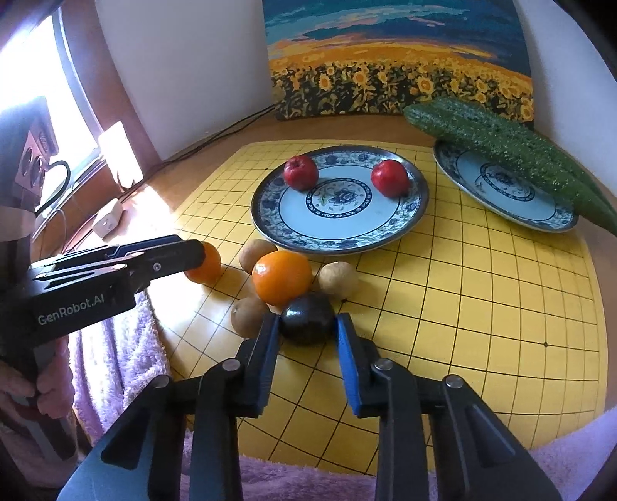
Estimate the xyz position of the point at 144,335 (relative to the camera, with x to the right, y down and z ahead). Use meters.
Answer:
(-0.132, 0.061, 0.150)

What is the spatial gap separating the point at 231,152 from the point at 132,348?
31.2cm

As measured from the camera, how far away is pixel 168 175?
360 millimetres

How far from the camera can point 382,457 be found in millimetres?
43

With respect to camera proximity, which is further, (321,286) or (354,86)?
(354,86)

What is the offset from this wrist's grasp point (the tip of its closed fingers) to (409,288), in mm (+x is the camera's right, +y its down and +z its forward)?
(60, -19, 5)

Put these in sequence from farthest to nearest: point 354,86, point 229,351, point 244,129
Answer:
point 244,129
point 354,86
point 229,351

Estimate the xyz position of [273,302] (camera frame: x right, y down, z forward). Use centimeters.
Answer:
(-2.0, 2.4, 13.4)

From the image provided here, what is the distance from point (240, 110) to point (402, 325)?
0.52 metres

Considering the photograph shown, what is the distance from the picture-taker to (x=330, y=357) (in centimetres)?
11.9

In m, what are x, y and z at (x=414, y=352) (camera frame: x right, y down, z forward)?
(0.056, 0.049, 0.110)

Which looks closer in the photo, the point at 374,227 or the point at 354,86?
the point at 374,227

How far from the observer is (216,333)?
15.3cm

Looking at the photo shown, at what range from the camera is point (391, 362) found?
0.255 feet

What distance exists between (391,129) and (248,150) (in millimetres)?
208

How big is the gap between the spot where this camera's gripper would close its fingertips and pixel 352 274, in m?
0.04

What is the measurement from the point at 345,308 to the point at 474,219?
0.416 feet

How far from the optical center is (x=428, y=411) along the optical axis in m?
0.06

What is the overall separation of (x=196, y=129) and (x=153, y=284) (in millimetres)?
404

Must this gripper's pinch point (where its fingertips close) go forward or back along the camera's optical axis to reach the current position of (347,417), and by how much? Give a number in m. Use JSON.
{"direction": "back", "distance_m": 0.033}

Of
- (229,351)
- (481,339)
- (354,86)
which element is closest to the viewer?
(481,339)

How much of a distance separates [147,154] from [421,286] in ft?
1.85

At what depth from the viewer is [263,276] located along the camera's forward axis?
5.15 inches

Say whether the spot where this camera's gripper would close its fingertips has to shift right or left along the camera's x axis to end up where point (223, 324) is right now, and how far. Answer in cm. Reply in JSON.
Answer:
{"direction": "left", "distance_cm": 6.2}

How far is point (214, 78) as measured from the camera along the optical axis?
365 millimetres

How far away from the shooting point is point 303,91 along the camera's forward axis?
13.42 inches
